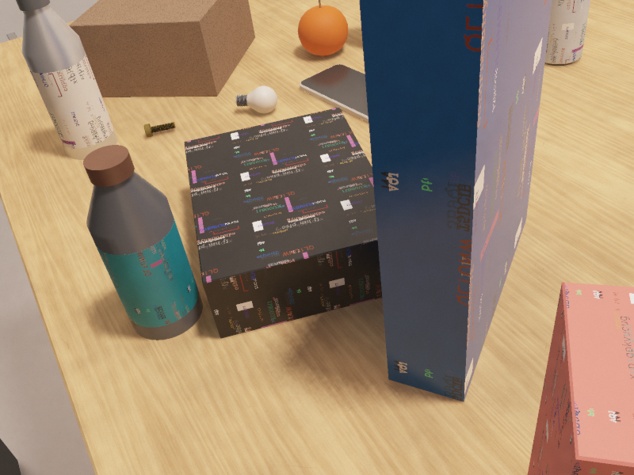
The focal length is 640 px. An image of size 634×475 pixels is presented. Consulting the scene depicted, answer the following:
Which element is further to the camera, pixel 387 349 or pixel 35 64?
pixel 35 64

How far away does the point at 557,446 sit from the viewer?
22.1 centimetres

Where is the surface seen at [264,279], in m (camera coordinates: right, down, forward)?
(-0.038, 0.031, 0.459)

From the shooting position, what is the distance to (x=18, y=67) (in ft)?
3.093

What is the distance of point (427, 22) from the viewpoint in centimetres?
26.4

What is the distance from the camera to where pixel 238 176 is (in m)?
0.545

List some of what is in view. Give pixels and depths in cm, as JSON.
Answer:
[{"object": "bottle", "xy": [65, 80], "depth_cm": 65.7}, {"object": "bulb", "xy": [258, 100], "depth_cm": 72.6}, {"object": "bolt", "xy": [158, 128], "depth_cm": 73.2}]

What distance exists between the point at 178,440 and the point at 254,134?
290 millimetres

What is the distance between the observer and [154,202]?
1.435 feet

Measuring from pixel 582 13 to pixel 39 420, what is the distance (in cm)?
151.2

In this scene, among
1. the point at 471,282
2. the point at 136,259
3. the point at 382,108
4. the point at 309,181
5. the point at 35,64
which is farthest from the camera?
the point at 35,64

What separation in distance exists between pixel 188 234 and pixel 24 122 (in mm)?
360

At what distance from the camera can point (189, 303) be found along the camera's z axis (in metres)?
0.490

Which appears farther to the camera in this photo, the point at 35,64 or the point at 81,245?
the point at 35,64

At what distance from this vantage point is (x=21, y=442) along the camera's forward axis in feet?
5.115

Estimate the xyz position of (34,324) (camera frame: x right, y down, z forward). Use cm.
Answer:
(-82.7, 25.6, 186.6)

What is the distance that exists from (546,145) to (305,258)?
12.25 inches

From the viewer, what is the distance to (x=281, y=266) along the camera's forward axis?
1.493ft
